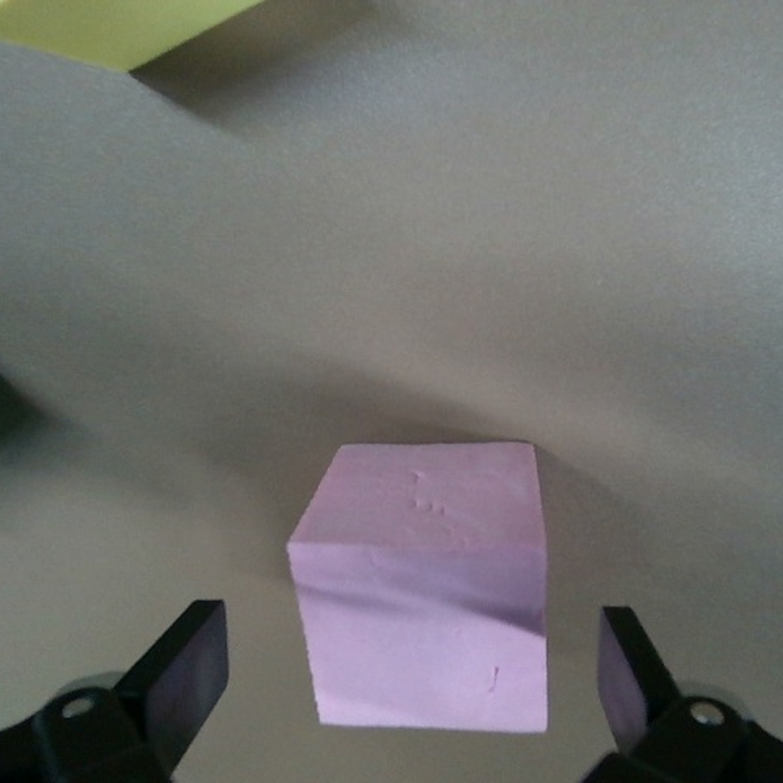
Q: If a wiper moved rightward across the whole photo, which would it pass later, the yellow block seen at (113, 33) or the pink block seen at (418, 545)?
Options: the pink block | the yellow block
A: the pink block
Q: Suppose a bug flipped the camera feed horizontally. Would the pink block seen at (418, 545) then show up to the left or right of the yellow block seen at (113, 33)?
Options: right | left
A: left
